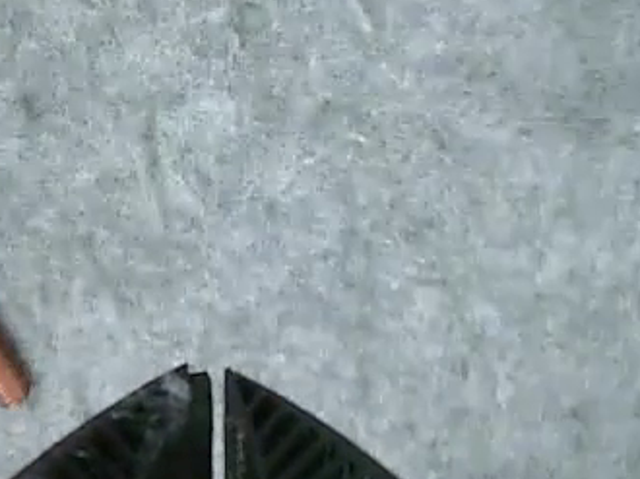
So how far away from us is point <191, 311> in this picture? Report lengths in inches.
8.7 in.
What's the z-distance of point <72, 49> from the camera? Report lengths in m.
0.206 m.
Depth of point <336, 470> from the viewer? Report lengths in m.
0.111 m.
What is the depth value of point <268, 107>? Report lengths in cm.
21.2 cm.
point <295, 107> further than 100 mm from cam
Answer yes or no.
Yes.
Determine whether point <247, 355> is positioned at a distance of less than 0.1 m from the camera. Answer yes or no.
No.
